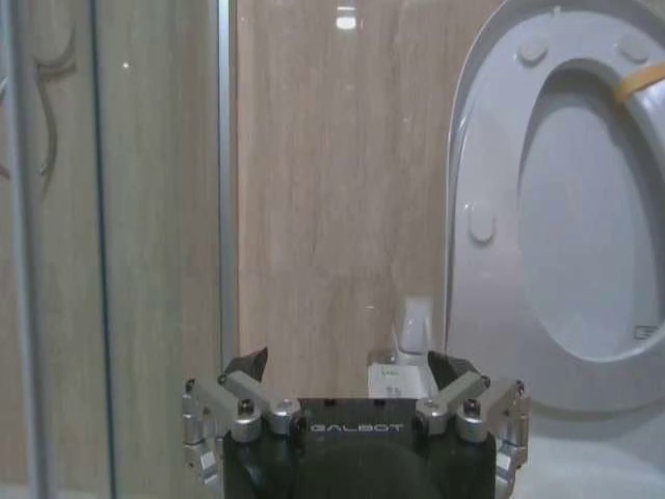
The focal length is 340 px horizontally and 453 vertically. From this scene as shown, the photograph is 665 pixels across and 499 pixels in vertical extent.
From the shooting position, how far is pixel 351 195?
2.535ft

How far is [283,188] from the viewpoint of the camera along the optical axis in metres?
0.780

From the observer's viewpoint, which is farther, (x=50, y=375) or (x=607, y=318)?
(x=607, y=318)

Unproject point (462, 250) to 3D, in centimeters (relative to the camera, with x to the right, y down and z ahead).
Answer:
(16.3, -0.5, 42.0)

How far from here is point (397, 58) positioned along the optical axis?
0.757 m

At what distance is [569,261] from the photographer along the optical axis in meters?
0.474

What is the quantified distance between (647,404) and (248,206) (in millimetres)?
723

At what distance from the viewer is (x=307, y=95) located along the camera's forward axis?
772 mm

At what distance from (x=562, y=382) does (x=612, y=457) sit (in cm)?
9.3

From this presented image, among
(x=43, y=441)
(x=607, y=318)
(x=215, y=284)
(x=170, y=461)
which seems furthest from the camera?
(x=215, y=284)

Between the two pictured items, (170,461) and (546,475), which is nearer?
(546,475)

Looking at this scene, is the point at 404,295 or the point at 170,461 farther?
the point at 404,295

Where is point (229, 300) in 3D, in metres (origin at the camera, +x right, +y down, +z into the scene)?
(-0.239, 0.079, 0.771)

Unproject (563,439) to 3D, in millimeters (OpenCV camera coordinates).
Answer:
(286, 171, 411)

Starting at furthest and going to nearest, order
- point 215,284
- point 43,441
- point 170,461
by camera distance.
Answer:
1. point 215,284
2. point 170,461
3. point 43,441

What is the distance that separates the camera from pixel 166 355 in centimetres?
62.3

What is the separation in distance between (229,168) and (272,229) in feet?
0.453

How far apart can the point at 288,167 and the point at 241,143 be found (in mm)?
117

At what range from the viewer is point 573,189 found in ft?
1.582

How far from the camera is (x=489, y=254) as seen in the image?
0.416 metres

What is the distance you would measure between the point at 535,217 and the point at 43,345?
2.021 ft

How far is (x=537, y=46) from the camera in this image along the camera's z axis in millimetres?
465

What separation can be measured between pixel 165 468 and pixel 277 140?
0.558 meters
